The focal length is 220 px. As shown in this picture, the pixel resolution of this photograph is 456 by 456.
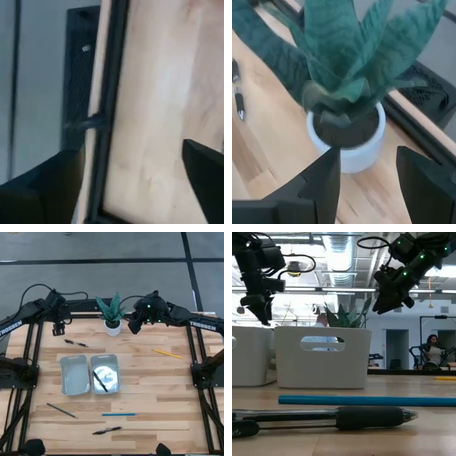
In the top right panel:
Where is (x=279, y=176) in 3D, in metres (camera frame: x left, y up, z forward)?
(0.092, -0.092, 0.310)

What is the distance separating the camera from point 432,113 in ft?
2.137

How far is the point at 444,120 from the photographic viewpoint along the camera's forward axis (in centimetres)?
69.7

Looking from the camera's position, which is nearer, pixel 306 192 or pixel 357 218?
pixel 306 192

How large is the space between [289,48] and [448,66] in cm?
158.0

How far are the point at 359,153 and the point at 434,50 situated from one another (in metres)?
1.628

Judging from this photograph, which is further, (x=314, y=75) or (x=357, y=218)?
(x=357, y=218)

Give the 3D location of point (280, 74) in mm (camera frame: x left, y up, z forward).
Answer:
(55, 33, 191)

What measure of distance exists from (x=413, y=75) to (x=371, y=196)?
547mm

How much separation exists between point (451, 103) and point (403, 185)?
0.650 meters

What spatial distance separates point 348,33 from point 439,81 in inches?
23.83

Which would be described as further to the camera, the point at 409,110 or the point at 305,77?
the point at 409,110

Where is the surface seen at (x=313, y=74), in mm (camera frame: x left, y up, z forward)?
(29, 35, 209)

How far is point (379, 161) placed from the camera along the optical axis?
31.0 centimetres

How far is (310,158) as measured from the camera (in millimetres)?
321

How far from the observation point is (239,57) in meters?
0.446

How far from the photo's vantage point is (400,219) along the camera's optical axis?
0.269 meters

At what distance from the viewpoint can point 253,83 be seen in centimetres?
40.6

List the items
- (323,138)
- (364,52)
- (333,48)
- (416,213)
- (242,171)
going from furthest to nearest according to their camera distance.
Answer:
(242,171), (323,138), (333,48), (364,52), (416,213)

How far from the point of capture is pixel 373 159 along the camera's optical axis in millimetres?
294

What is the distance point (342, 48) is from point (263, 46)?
0.069 meters

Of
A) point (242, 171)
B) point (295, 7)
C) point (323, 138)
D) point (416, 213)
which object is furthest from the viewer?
point (295, 7)

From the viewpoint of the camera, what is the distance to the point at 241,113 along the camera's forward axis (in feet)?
1.200
